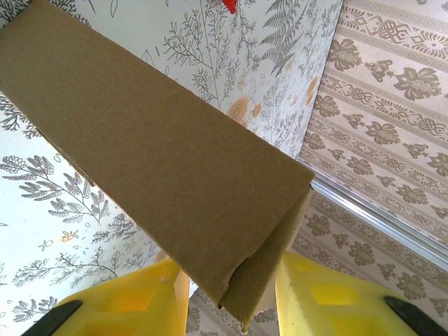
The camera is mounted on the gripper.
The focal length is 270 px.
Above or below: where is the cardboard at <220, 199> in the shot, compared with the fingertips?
above
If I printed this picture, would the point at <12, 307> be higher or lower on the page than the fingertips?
lower
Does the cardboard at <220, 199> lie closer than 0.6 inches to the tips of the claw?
no
